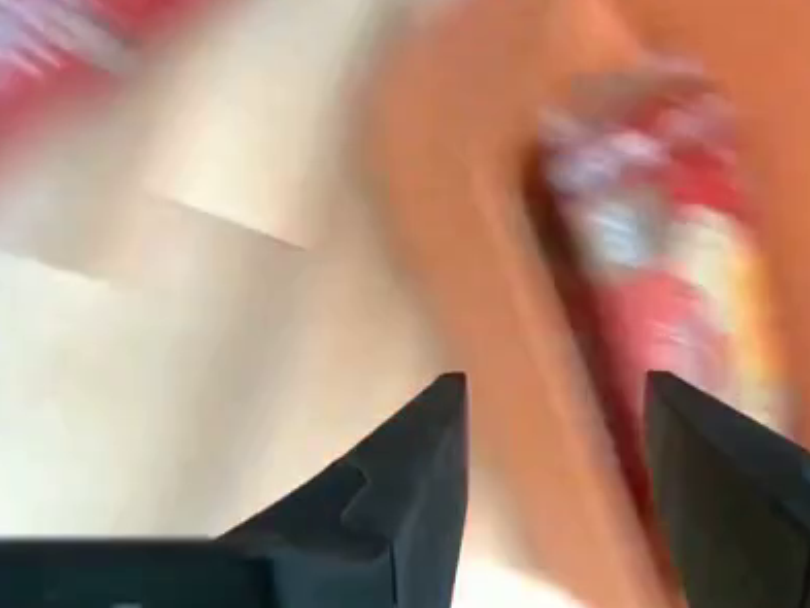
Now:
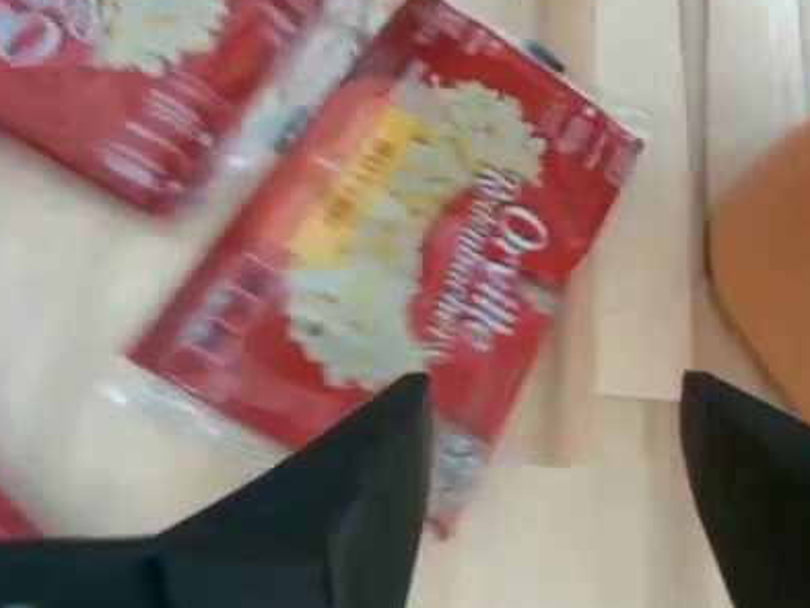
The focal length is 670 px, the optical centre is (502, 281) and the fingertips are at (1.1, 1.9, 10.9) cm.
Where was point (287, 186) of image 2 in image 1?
out of view
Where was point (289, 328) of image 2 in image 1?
out of view
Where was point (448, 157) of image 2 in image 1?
out of view
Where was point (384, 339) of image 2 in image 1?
out of view
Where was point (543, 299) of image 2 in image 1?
[104, 49]
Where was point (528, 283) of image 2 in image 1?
[81, 18]
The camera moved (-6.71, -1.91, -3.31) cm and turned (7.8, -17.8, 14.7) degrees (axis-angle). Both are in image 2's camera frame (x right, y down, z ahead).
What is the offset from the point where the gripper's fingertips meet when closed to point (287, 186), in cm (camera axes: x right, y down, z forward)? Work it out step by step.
Same point in image 1: out of view, so can't triangulate
Depth by eye ≈ 21.2 cm
Right of the camera = (x − centre x) × depth / focal length = (287 − 502) × 21.2 / 670 = -6.8 cm
Down from the camera = (y − centre y) × depth / focal length = (186 − 281) × 21.2 / 670 = -3.0 cm
From the fingertips = (right, down, depth) − fingertips = (-6.8, -3.0, 21.2) − (1.1, 1.9, 10.9) = (-7.9, -4.9, 10.3) cm
Would closing now pinch that exact spot? no
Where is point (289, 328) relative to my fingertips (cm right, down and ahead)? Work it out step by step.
Same point in image 1: out of view, so can't triangulate
Depth by eye ≈ 20.2 cm
Right of the camera = (x − centre x) × depth / focal length = (289 − 502) × 20.2 / 670 = -6.4 cm
Down from the camera = (y − centre y) × depth / focal length = (328 − 281) × 20.2 / 670 = 1.4 cm
From the fingertips = (right, down, depth) − fingertips = (-6.4, 1.4, 20.2) − (1.1, 1.9, 10.9) = (-7.5, -0.5, 9.3) cm
Would closing now pinch that exact spot? no
